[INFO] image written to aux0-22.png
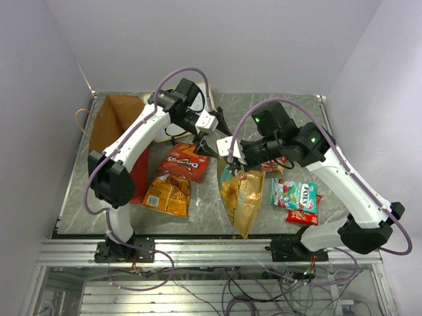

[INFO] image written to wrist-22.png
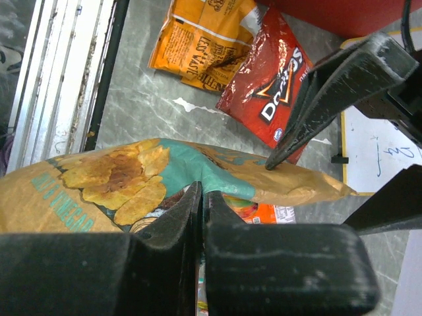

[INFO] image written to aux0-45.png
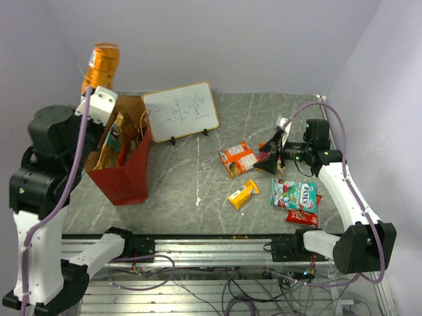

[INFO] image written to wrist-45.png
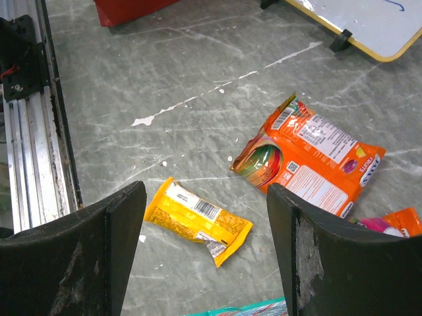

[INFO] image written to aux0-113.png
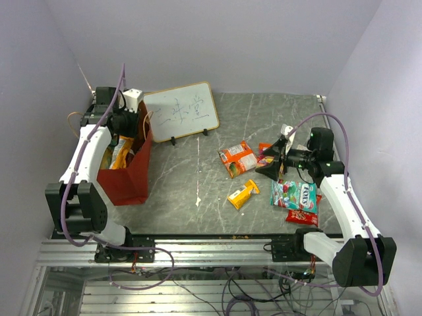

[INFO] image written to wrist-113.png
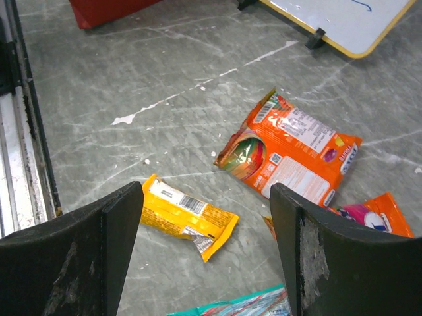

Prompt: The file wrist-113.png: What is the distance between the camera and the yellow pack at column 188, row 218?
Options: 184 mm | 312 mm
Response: 312 mm

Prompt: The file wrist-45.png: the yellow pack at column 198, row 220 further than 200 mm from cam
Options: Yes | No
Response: Yes

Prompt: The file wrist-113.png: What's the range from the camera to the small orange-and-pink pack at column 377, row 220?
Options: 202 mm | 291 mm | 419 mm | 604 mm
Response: 291 mm

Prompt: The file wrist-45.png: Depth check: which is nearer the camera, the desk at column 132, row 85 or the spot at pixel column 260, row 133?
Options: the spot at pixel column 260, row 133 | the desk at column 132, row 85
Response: the spot at pixel column 260, row 133

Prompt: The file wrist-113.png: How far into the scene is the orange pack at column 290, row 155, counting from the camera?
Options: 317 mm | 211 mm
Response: 317 mm

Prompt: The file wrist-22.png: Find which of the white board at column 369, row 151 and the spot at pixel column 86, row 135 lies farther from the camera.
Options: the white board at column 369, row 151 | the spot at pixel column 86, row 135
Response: the white board at column 369, row 151

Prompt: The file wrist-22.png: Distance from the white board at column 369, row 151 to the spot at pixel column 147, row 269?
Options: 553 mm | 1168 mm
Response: 553 mm

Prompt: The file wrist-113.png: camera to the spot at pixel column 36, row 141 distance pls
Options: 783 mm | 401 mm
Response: 401 mm

